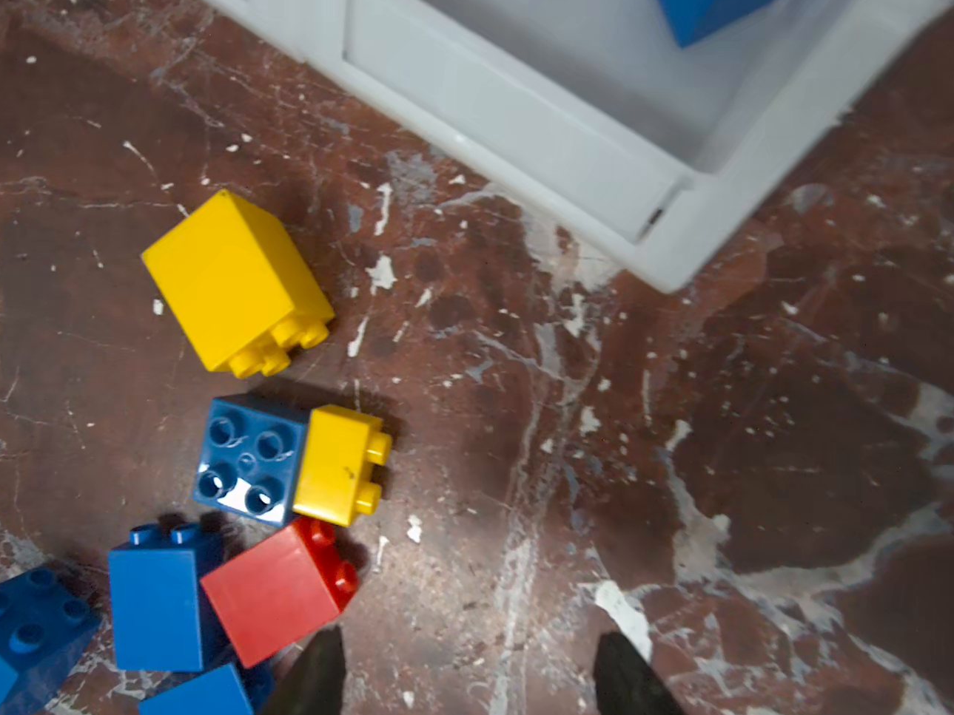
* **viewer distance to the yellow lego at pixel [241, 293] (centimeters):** 14.3
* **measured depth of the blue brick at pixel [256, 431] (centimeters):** 15.7
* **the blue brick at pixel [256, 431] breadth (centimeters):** 3.2
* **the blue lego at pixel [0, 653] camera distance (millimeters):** 156
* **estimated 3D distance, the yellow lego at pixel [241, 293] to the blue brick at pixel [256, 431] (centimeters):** 4.1
